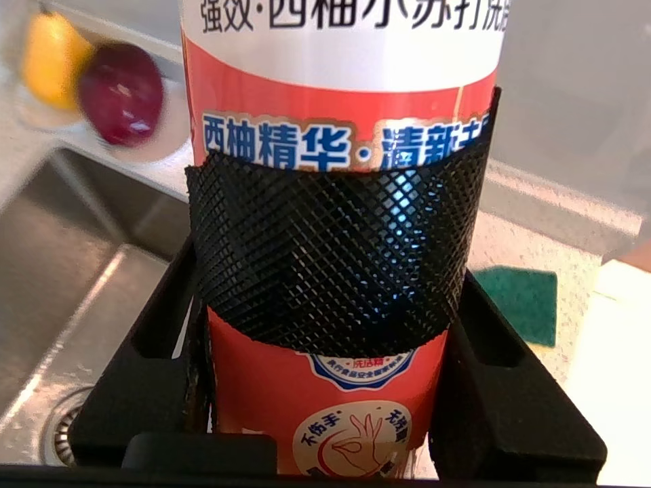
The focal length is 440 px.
From the image, the width of the red apple is estimated at 2.8 inches.
The camera is separated from the red apple by 14.5 inches.
Seen from the camera, the yellow fruit lies at a depth of 15.0 inches.
